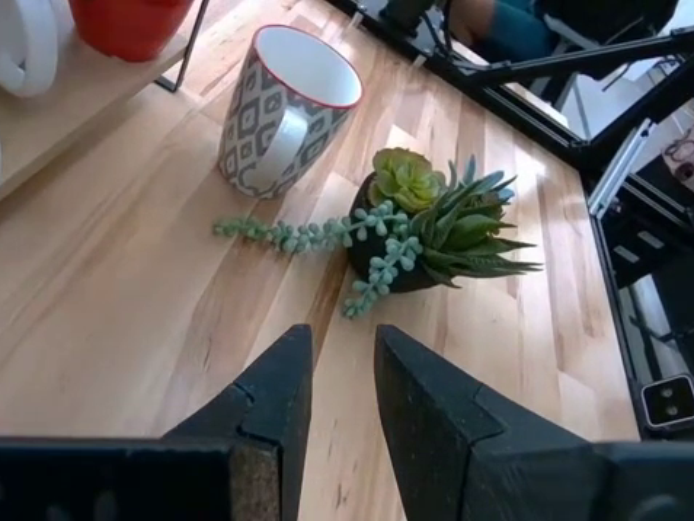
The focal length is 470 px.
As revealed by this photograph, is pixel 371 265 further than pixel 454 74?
No

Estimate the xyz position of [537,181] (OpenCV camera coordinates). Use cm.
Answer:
(26.1, -10.9, 67.5)

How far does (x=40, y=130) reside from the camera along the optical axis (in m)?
0.25

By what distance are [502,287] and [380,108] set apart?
9.94 inches

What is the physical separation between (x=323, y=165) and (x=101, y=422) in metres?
0.29

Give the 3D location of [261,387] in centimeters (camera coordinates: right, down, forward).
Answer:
(-1.3, 2.0, 7.2)

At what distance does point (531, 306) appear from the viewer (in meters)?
0.48

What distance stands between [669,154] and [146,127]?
3.33 meters

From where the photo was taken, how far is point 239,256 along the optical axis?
0.33 metres

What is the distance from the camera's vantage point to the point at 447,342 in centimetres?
39.0

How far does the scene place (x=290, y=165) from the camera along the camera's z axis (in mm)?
331

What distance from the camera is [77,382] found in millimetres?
228

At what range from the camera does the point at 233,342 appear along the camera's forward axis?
11.36 inches

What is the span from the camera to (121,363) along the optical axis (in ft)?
0.80

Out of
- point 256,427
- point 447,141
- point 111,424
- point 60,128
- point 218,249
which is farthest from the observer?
point 447,141

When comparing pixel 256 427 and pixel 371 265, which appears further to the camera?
pixel 371 265

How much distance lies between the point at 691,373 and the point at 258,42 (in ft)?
9.43
